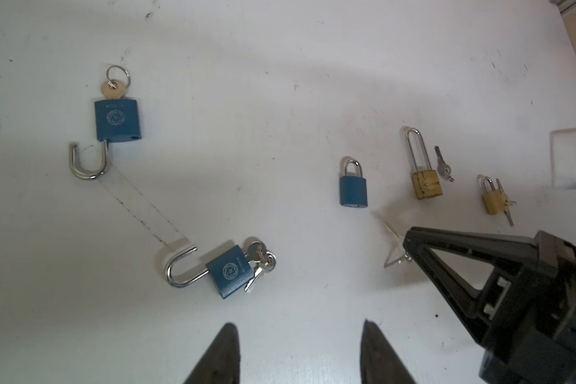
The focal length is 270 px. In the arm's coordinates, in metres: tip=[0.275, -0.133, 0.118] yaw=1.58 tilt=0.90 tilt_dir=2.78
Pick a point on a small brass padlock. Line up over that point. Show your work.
Small brass padlock: at (495, 198)
Where the gripper would land: (232, 316)
Offset right in the picture ≈ 0.293 m
Offset up in the picture ≈ 0.109 m
Picture right, in the arm's axes = (cos(yaw), sin(yaw)) = (cos(1.58), sin(1.58)) = (-0.009, 1.000)
Picture up, in the arm's axes = (-sin(yaw), cos(yaw)) = (-1.000, -0.009)
Move = offset right × picture right + offset up × picture up = 0.293 × (-0.009, 1.000) + 0.109 × (-1.000, -0.009) = (-0.112, 0.292) m
Target = tip + move = (0.275, -0.133) + (-0.112, 0.292) = (0.163, 0.159) m
Length of the move = √((-0.112)² + 0.292²) = 0.313 m
Lined up before the move (within 0.02 m)? 0.313 ≥ 0.02, so no
